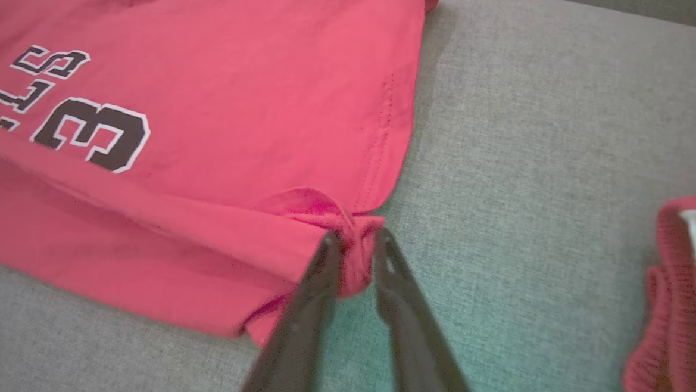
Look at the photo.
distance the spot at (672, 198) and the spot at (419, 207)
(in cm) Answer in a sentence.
They're about 11.8 cm apart.
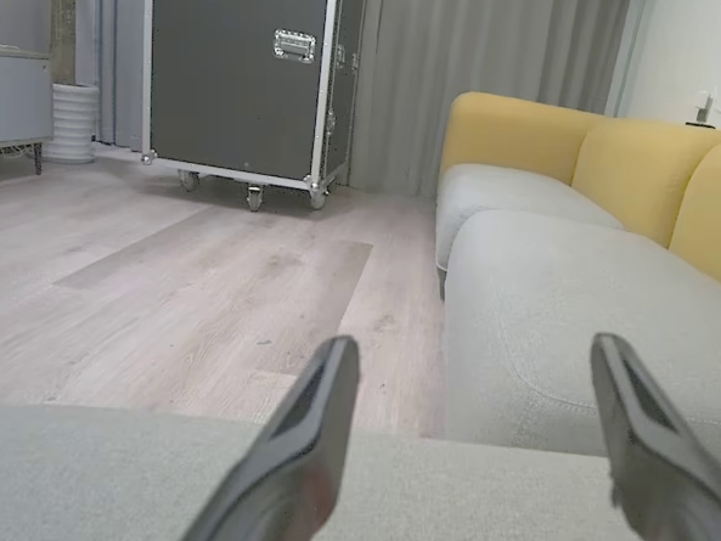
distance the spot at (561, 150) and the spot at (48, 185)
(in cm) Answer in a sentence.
They're about 219.7 cm apart.
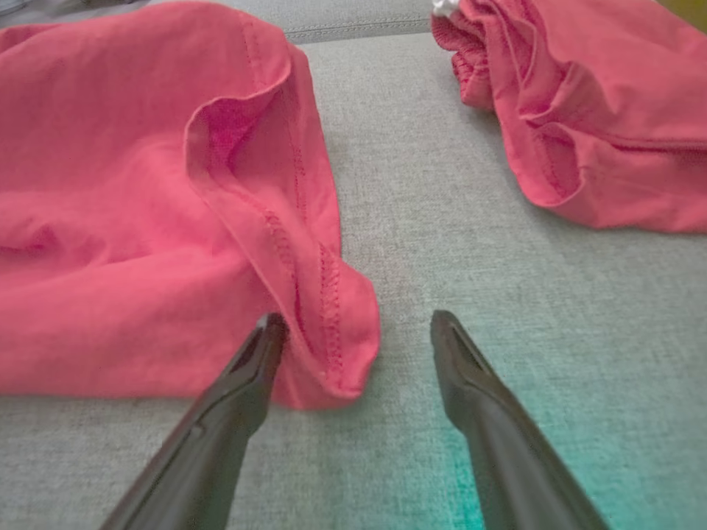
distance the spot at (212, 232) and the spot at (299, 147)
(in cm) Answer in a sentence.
They're about 5.3 cm apart.
